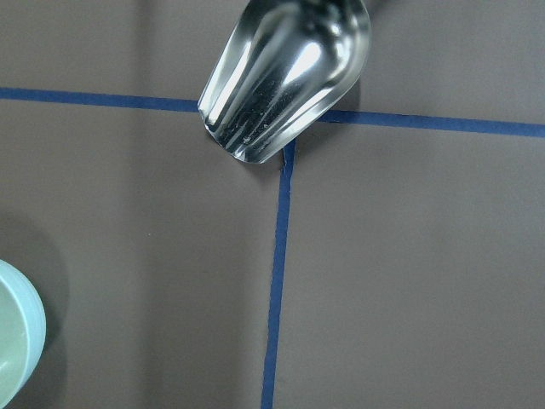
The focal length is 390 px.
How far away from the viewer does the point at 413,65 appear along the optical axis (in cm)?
31.8

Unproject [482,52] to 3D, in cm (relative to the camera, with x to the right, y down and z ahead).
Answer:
(16.7, -12.1, 31.4)

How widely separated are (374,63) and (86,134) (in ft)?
0.820

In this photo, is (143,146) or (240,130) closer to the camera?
(240,130)

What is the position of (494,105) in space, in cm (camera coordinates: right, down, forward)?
(17.7, -7.9, 31.6)

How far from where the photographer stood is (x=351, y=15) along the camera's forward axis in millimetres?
284

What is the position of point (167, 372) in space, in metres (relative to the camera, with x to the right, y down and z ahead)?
(-0.093, 0.148, 0.345)

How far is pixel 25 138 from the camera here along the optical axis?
0.344 meters

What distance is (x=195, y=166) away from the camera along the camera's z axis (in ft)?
1.097

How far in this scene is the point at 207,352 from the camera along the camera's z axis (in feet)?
1.120

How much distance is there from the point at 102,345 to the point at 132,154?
0.559 feet

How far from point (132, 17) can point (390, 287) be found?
0.314m

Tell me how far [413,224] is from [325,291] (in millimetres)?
92

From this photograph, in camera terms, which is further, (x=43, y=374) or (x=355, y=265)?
(x=43, y=374)

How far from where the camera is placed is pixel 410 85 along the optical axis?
1.047 feet

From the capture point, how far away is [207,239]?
13.25 inches

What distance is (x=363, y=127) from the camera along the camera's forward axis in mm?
323

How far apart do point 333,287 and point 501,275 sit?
0.451 feet

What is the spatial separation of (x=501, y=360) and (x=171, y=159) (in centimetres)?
32.3

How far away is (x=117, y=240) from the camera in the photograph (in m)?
0.342
